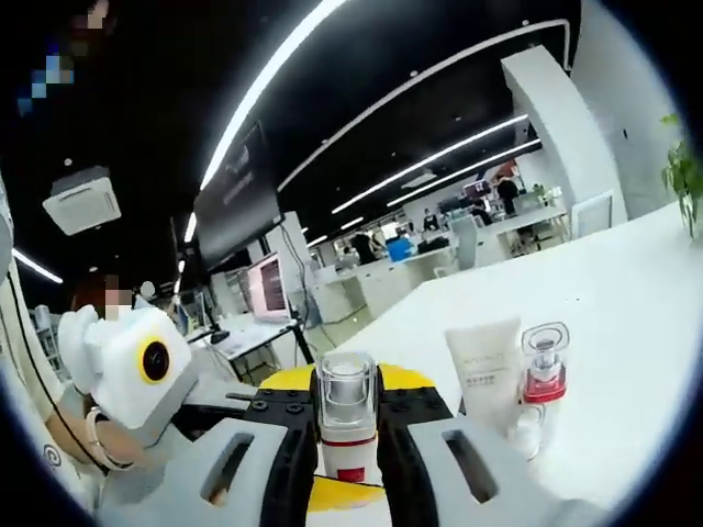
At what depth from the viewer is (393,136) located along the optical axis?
3558 millimetres

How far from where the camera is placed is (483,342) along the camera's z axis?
0.139 m

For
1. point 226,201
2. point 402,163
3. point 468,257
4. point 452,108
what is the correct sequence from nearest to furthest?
1. point 226,201
2. point 468,257
3. point 452,108
4. point 402,163

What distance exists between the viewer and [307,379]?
9.2cm

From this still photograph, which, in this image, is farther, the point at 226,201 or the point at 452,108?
the point at 452,108

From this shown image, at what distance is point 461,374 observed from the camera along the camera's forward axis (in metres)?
0.151

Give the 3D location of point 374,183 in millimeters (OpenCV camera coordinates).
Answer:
(574, -1781, 4919)

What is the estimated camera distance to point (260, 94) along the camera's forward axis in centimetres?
150.5

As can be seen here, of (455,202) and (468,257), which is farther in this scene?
(455,202)

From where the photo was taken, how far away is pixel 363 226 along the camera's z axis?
16.545 ft

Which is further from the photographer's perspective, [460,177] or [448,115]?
[460,177]

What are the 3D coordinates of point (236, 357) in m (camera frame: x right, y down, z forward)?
(-0.312, 0.261, 0.564)

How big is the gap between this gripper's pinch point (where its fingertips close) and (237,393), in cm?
9.4

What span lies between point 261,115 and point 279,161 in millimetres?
1096

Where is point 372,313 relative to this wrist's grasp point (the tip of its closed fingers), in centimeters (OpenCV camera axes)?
(33.3, 62.4, 304.7)

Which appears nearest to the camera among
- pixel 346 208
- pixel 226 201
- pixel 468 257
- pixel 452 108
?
pixel 226 201

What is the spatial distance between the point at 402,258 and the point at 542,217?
1.752 meters

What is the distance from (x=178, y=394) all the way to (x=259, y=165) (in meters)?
0.676

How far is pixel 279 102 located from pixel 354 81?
0.875 metres

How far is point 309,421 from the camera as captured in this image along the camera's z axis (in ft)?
0.210

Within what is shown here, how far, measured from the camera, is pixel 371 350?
619 mm

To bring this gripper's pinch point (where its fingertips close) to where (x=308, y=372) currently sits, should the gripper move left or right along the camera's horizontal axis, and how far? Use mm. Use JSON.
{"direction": "left", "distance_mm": 30}

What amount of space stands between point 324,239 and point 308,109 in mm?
3040

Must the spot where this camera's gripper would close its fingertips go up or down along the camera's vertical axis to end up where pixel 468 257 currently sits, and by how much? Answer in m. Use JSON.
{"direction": "up", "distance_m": 0.122}

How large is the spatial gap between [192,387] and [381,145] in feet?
14.163

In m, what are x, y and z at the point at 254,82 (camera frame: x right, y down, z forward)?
(-0.749, -1.454, 1.329)

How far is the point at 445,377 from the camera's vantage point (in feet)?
1.194
